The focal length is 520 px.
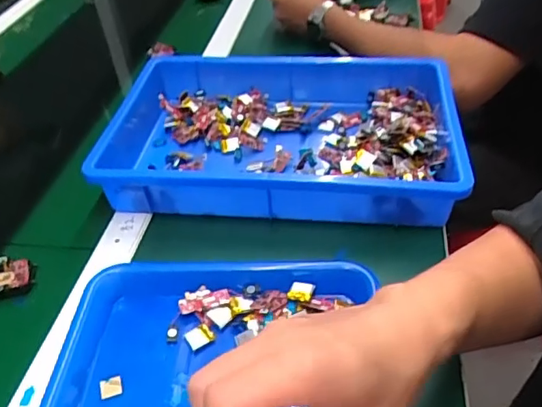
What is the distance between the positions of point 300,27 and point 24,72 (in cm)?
75.0

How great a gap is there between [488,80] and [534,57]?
0.216ft

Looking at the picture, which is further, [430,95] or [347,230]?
[430,95]

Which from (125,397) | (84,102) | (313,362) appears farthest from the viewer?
(84,102)

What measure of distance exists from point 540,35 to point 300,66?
0.281 m

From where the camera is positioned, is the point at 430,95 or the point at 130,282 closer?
the point at 130,282

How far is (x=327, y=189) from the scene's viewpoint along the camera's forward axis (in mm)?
479

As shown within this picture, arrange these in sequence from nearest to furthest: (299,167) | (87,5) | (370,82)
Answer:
(299,167) → (370,82) → (87,5)

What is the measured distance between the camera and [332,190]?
0.479m

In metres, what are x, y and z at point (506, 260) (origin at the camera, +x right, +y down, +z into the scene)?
(0.161, 0.039, 0.359)

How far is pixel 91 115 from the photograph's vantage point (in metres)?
1.456

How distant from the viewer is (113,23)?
4.204 ft

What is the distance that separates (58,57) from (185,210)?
34.13 inches

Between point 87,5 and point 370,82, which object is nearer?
point 370,82

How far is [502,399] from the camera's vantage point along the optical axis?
0.717 meters

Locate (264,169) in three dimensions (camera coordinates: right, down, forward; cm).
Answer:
(-0.7, -3.8, 58.2)

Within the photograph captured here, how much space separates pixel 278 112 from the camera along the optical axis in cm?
64.5

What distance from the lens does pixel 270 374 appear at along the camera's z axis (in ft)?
0.763

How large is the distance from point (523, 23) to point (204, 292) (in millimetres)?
466

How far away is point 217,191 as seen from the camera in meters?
0.502

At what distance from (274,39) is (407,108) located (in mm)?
331

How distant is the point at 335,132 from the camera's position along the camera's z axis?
617mm

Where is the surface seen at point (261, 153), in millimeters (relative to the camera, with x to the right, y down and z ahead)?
(-11, -57, 600)
